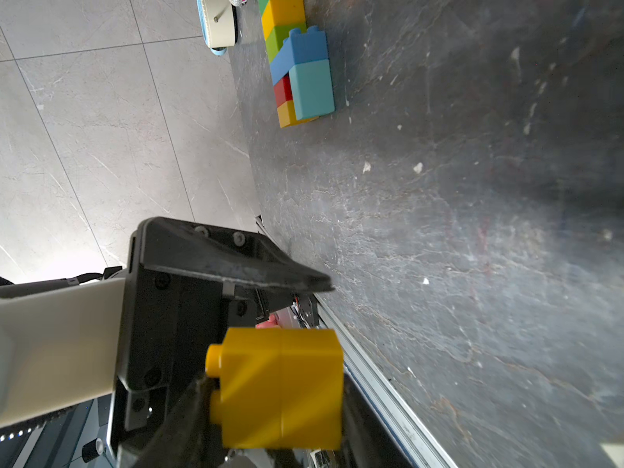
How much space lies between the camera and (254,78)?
438 millimetres

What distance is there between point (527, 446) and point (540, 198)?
12.7cm

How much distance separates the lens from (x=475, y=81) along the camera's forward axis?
0.131m

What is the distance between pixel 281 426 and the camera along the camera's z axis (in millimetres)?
87

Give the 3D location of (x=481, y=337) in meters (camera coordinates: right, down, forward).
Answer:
(0.095, 0.055, 0.165)

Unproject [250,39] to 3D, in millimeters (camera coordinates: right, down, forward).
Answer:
(-98, -286, 403)

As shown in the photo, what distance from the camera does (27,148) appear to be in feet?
1.566

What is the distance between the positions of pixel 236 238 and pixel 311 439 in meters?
0.089

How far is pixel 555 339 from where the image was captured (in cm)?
13.0

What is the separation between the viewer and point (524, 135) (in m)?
0.119

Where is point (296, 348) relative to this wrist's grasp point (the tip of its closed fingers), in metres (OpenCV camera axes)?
(0.007, -0.016, -0.009)

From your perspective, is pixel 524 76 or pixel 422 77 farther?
pixel 422 77

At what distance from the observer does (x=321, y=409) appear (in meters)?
0.086

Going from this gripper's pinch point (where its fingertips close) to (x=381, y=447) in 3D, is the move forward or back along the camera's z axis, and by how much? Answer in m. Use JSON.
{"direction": "back", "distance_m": 0.029}

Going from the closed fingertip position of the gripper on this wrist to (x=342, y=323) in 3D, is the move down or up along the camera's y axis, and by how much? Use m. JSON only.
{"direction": "down", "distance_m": 0.060}

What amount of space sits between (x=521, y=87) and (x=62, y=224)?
0.778m

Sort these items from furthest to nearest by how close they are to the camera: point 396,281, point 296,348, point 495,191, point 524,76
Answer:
point 396,281
point 495,191
point 524,76
point 296,348

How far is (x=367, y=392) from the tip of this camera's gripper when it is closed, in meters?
0.283

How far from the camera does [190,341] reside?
0.412ft

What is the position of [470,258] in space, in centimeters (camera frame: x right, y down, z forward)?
(8.6, 1.3, 15.7)

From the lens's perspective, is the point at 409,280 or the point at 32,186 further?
the point at 32,186

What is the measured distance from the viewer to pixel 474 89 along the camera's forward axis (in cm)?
13.2

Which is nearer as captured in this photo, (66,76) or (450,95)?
(450,95)

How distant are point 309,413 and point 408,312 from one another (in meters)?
0.154

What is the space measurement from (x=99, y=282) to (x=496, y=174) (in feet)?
0.650

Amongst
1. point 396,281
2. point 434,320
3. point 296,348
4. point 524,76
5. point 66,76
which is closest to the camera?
point 296,348

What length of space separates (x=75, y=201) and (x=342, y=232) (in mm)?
627
